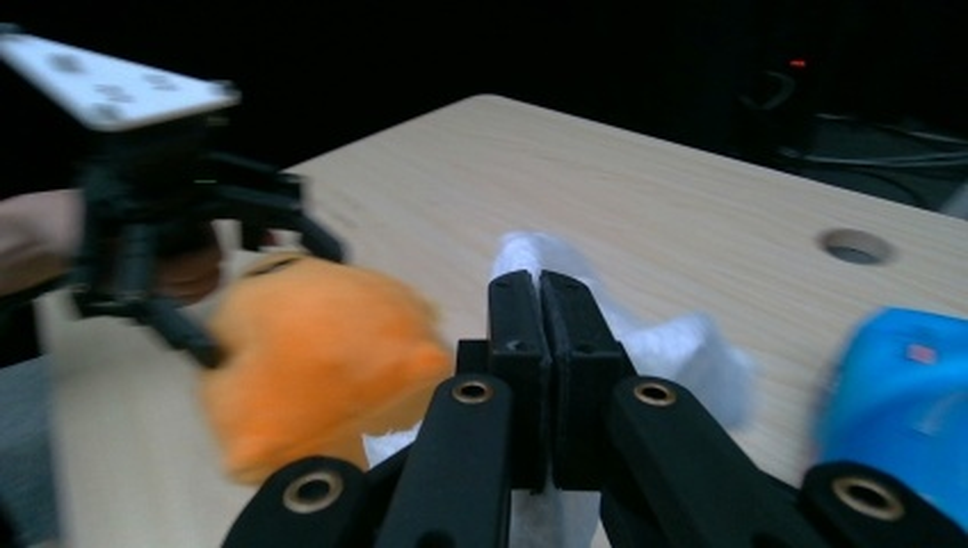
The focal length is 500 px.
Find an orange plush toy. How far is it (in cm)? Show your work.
Pixel: (336, 361)
Edge pixels: (201, 376), (443, 345)
Apparent size = √((443 - 201)² + (376 - 345)²) = 244 px
Real size ≈ 11.5 cm
Depth = focal length × real size / apparent size = 500 × 11.5 / 244 = 23.6 cm
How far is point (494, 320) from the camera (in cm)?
8.5
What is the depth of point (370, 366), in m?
0.23
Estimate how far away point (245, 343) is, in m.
0.23
